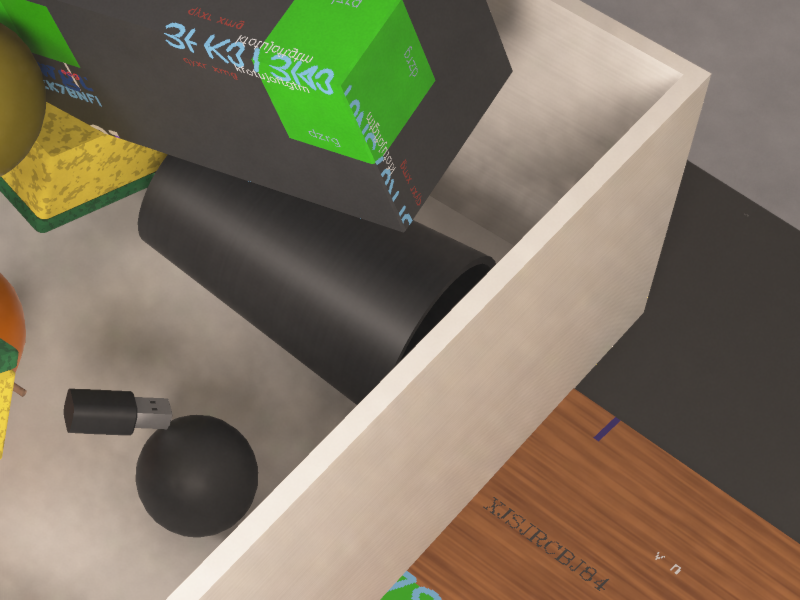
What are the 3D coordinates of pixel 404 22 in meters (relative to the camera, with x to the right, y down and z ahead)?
(0.001, -0.084, 0.857)

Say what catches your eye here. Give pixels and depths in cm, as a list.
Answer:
- ball [197, 476]: 90.0 cm
- plug [113, 412]: 89.8 cm

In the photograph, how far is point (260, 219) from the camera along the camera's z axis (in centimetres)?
94.7

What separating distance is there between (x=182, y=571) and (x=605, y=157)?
19.1cm

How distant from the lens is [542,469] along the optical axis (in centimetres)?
96.8

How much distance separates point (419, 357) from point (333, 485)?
48mm

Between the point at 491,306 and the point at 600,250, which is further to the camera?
the point at 600,250

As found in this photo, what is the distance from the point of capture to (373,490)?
85.4 centimetres

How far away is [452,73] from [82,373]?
0.580 ft

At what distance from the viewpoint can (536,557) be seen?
94.3cm

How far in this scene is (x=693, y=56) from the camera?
201.1cm

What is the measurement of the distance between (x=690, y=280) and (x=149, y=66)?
243mm

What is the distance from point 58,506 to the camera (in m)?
0.93

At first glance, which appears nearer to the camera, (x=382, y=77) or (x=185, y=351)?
(x=382, y=77)

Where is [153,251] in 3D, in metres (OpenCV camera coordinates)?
(-0.088, -0.017, 1.009)

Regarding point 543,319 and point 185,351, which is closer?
point 543,319

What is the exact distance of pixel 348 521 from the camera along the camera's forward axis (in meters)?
0.85

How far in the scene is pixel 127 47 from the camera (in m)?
0.89
